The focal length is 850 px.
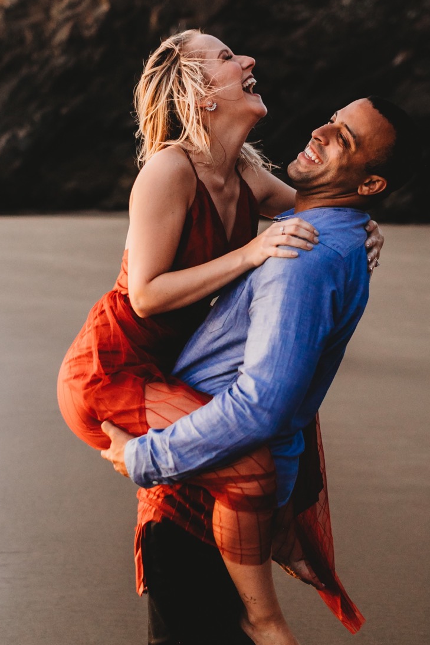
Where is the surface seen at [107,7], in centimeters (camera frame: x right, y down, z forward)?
(-181, -529, 1417)

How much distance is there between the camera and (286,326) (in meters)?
1.37

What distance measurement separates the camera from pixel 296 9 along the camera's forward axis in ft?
43.1

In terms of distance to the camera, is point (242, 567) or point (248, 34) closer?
point (242, 567)

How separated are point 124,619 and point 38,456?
4.42ft

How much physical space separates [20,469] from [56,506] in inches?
16.6

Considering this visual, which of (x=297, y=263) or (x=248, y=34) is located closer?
(x=297, y=263)

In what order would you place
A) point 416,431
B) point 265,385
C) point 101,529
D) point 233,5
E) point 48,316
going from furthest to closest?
point 233,5 > point 48,316 > point 416,431 > point 101,529 > point 265,385

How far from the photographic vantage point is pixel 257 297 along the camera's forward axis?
1.43 metres

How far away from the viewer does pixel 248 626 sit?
1604mm

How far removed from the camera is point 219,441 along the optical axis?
1.40 m

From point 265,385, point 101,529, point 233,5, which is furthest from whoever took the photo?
point 233,5

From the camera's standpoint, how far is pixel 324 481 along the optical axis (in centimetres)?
184

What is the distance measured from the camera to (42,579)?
2.73 metres

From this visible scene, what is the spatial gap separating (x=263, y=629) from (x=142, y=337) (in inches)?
23.2

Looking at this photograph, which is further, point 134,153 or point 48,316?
point 134,153

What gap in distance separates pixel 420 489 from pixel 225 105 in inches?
86.3

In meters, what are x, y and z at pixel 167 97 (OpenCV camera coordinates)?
(-0.10, -0.46, 1.72)

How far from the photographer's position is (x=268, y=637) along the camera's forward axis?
1.58 meters

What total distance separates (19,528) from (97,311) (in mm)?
1620

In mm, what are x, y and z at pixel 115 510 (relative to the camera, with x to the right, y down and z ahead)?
(-371, 705, 3208)

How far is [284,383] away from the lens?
138 centimetres

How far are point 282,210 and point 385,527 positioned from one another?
5.07 feet
